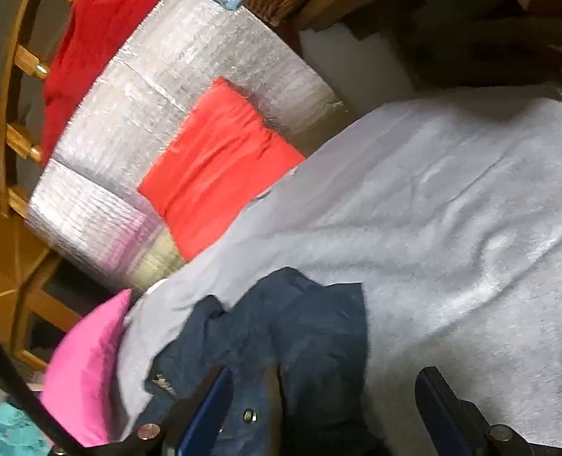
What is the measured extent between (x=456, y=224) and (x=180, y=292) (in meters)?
0.566

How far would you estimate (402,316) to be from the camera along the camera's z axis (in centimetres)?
22.3

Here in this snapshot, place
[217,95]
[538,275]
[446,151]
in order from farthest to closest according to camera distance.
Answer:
[217,95]
[446,151]
[538,275]

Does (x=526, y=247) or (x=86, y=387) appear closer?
(x=526, y=247)

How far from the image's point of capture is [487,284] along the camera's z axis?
0.605ft

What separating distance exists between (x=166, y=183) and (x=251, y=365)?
27.79 inches

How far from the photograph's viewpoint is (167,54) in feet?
2.474

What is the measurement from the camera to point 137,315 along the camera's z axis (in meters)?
0.684

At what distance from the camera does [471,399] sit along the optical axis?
14.3 centimetres

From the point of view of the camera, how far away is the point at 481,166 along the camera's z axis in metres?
0.263

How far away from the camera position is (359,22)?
29.56 inches

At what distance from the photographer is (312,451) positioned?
6.31 inches

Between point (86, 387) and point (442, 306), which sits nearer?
point (442, 306)

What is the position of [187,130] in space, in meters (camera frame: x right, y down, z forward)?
(-0.261, -0.276, 0.826)

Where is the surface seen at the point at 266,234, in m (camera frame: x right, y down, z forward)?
(-0.023, 0.011, 0.512)

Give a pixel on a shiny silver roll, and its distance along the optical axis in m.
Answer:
(171, 91), 0.814 m

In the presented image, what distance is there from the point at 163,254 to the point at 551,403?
3.639 feet

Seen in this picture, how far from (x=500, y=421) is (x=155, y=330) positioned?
0.642m
